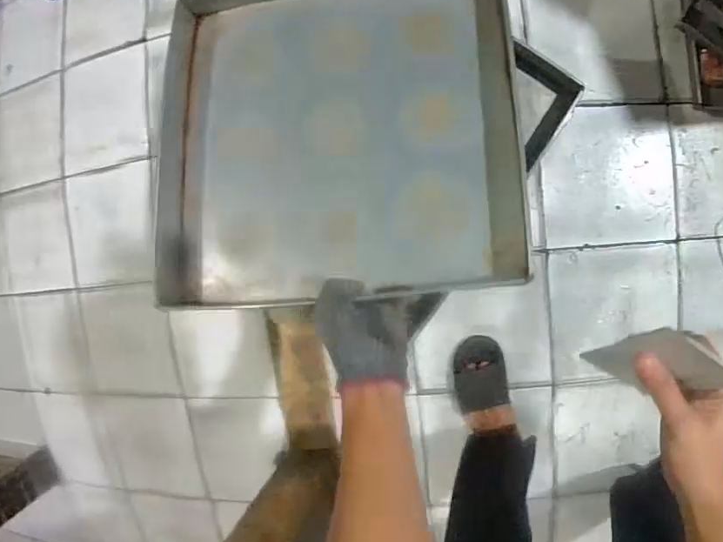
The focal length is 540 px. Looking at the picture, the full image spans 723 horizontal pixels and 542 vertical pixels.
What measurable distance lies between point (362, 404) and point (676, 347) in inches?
11.08

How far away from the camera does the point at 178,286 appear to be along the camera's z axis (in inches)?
27.23

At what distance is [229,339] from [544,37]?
966 millimetres

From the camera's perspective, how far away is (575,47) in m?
1.01

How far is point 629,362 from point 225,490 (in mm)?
1191

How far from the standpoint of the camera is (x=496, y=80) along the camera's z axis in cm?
59.9

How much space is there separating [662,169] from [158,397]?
1310 millimetres

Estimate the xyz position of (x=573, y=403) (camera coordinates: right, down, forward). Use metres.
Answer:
(0.459, 0.295, 1.101)

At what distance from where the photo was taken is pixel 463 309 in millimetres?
1131

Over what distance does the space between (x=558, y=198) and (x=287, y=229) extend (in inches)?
24.92

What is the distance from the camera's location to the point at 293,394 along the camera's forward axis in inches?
47.26

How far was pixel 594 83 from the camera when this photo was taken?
1.02 meters

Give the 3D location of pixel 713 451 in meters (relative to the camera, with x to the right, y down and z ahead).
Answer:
(0.256, 0.137, 0.324)

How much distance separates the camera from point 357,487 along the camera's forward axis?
44.1 centimetres

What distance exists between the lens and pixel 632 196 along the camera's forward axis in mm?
1015

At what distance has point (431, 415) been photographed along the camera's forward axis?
1156 millimetres

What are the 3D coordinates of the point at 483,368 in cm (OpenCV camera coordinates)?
(25.5, 20.8, 111.4)

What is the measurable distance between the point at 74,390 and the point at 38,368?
13.8 centimetres
